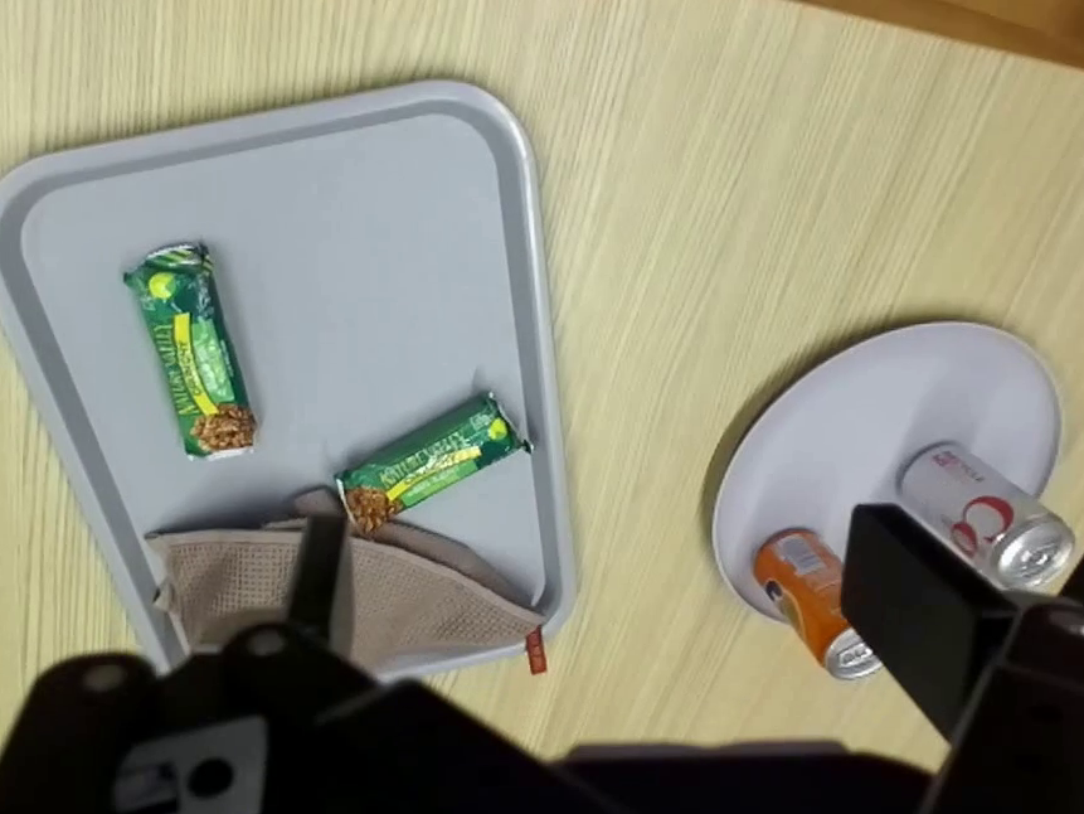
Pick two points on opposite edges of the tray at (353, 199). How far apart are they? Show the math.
Actual size ≈ 30.4 cm
Edge pixels: (37, 405), (551, 351)
Size in the image = √((551 − 37)² + (405 − 351)²) = 517 px
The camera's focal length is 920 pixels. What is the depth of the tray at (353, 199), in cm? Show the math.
Distance from the camera = focal length × actual size / size in the image = 920 × 30.4 / 517 = 54.1 cm
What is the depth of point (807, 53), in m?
0.516
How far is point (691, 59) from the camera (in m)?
0.508
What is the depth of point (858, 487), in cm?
67.8
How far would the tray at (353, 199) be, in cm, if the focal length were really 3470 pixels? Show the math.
Distance from the camera = focal length × actual size / size in the image = 3470 × 30.4 / 517 = 204.0 cm
